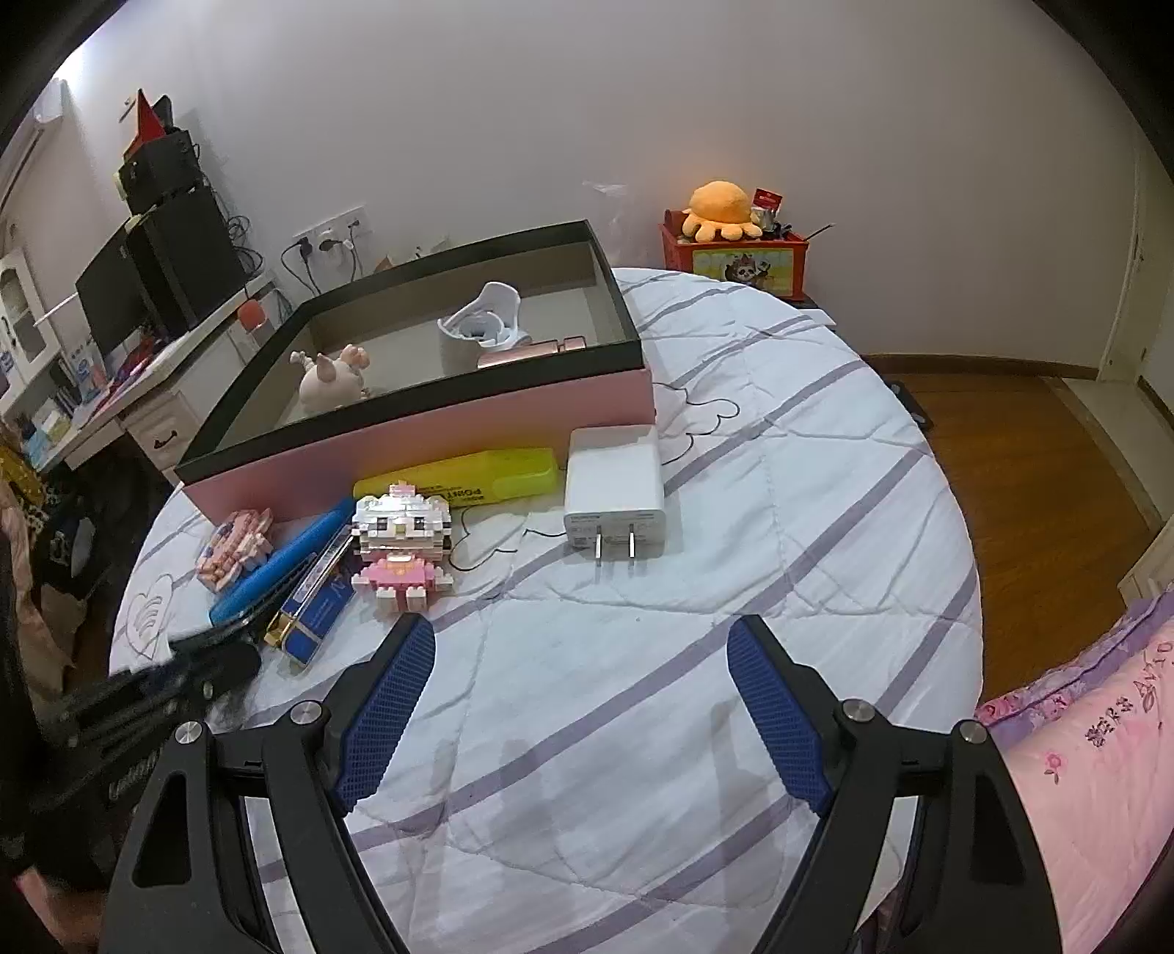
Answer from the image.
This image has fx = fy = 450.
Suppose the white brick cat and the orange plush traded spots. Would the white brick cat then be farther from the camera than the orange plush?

yes

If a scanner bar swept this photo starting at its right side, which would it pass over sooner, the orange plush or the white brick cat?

the orange plush

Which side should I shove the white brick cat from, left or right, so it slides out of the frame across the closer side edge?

right

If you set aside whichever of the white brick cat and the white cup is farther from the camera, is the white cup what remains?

no

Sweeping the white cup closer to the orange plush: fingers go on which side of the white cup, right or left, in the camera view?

left

